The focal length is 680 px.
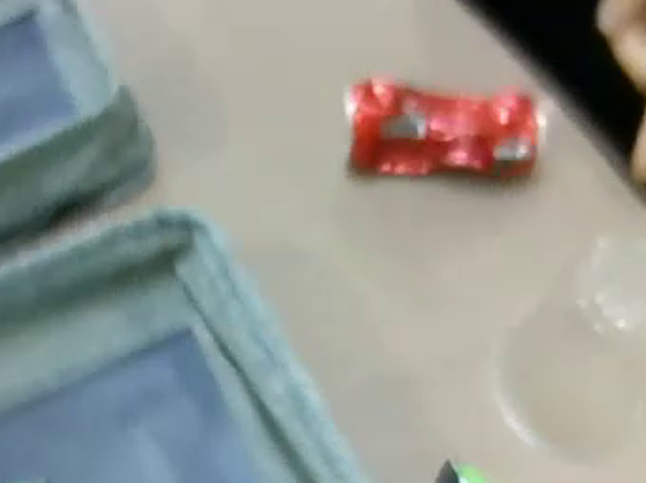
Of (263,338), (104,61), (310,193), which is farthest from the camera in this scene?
(310,193)

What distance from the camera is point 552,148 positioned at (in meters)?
0.467

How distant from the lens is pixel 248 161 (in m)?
0.460

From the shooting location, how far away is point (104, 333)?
372 mm

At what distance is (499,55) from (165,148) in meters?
0.266

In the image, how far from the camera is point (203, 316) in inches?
14.29

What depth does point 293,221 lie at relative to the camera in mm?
431

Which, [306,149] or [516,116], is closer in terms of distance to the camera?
[516,116]

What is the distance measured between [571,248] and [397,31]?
8.95 inches

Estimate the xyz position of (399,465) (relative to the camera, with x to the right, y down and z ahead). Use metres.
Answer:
(0.041, 0.113, 0.342)

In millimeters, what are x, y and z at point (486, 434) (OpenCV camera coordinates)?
(88, 100, 352)

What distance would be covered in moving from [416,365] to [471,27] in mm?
303

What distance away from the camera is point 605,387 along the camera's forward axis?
367 millimetres

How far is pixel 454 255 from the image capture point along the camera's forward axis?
1.366 feet

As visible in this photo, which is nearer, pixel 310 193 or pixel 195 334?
pixel 195 334

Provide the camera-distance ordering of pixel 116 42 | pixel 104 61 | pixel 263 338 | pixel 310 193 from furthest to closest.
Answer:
pixel 116 42, pixel 310 193, pixel 104 61, pixel 263 338

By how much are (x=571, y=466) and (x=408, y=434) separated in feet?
0.298

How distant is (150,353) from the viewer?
14.37 inches

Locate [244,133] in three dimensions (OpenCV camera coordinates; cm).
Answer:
(-5.3, -7.5, 47.4)

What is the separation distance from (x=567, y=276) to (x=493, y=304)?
0.054 m

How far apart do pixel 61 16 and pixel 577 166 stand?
425mm

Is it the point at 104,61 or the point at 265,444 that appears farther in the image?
the point at 104,61

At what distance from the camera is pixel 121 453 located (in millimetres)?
333
